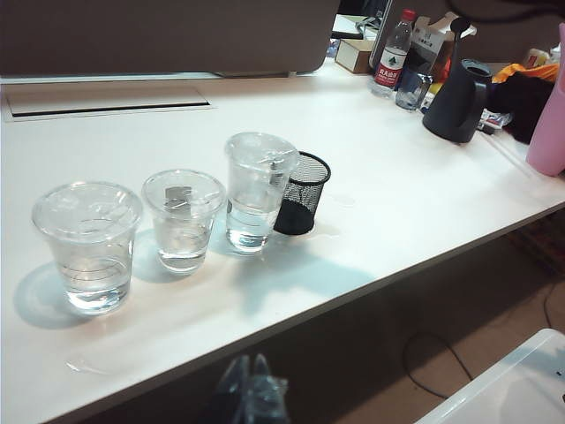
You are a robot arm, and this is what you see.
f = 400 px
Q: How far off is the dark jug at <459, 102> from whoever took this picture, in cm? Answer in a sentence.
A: From where the picture was taken, the dark jug at <459, 102> is about 99.9 cm away.
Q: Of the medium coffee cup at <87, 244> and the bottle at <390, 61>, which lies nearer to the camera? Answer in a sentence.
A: Between the medium coffee cup at <87, 244> and the bottle at <390, 61>, the one closer to the camera is the medium coffee cup.
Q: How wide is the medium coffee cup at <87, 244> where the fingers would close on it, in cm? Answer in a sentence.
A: Measured across, the medium coffee cup at <87, 244> comes to 8.7 cm.
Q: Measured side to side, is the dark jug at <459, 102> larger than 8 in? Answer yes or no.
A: no
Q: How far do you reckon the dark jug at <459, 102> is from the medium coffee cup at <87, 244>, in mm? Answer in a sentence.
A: The segment joining the dark jug at <459, 102> and the medium coffee cup at <87, 244> has a length of 926 mm.
